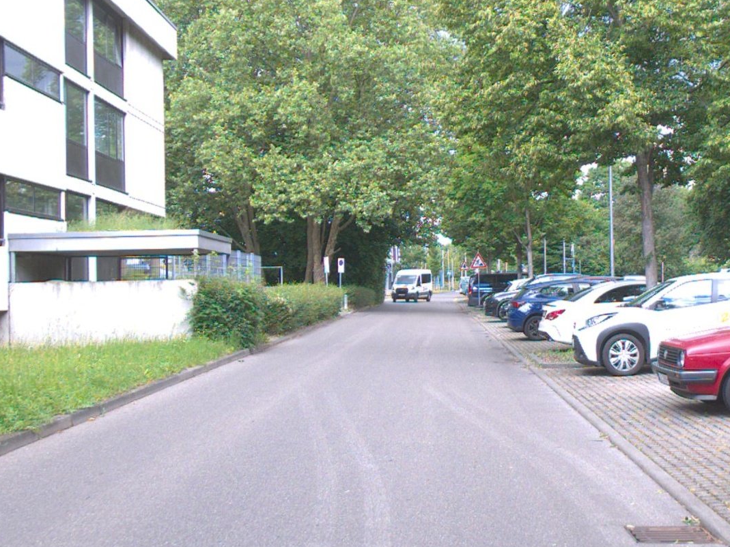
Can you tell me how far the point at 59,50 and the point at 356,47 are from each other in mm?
26791

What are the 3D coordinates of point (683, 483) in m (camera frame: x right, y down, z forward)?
(2.42, 1.52, 8.21)

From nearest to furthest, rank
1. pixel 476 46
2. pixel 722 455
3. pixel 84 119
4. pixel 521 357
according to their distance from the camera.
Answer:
1. pixel 722 455
2. pixel 476 46
3. pixel 521 357
4. pixel 84 119

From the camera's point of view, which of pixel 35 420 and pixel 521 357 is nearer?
pixel 35 420

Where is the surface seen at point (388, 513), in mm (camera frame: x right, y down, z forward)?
(157, 1545, 7437)

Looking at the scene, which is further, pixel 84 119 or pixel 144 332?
pixel 84 119

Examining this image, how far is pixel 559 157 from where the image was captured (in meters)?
21.6

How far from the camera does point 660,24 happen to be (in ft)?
61.4

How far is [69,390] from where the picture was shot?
12959 mm

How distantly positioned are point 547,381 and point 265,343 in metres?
10.2

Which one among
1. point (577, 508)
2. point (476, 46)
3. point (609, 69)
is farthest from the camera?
point (476, 46)

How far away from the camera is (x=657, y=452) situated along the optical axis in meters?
9.73

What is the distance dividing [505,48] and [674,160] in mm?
5189

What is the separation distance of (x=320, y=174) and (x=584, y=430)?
43.4 metres

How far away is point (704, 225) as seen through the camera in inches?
1705

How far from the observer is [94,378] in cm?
1409

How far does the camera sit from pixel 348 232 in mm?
65981

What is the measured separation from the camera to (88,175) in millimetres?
30591

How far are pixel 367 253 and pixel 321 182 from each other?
15701 millimetres

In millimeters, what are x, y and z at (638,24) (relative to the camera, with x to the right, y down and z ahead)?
(4746, -4127, 18872)

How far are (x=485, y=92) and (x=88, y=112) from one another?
45.2 ft

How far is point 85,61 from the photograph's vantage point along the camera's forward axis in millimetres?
30647

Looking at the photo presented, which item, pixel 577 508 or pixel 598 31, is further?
pixel 598 31
